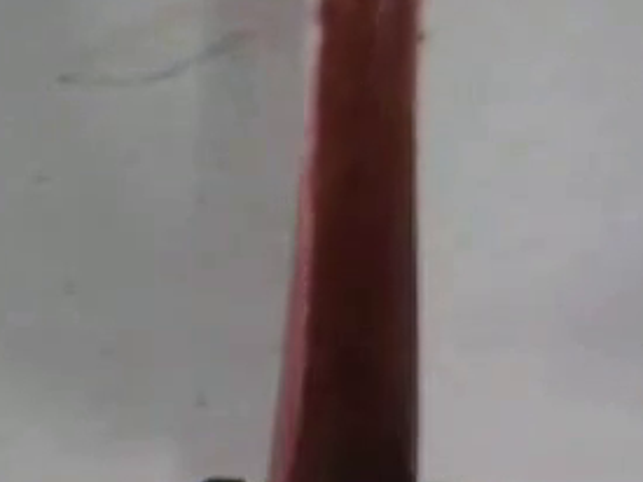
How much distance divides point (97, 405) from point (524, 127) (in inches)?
2.33

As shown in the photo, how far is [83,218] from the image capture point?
112 millimetres

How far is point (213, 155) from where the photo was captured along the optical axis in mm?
108

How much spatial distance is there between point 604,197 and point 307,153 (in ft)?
0.10

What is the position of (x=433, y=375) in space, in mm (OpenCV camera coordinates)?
(13, 16, 135)

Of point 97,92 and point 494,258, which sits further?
point 494,258

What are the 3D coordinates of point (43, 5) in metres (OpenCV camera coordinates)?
(-0.023, -0.019, 0.095)

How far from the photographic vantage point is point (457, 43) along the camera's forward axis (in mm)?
102

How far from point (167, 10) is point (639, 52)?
4.2 cm

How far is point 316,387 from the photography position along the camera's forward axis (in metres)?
0.11

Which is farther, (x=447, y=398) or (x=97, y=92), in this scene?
(x=447, y=398)

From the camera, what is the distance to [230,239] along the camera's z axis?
11.6cm

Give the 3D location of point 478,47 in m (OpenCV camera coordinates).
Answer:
(0.014, -0.017, 0.102)

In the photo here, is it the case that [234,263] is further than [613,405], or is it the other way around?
[613,405]

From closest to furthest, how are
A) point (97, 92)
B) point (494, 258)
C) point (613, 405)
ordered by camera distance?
point (97, 92) → point (494, 258) → point (613, 405)

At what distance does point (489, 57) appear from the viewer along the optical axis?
10.3 centimetres

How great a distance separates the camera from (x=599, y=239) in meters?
0.12

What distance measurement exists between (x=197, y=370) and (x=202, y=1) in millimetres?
48

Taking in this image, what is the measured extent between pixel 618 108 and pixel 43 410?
0.236 feet

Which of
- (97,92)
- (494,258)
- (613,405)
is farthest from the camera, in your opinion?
(613,405)

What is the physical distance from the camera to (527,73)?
0.10 metres

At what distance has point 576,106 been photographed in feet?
0.35
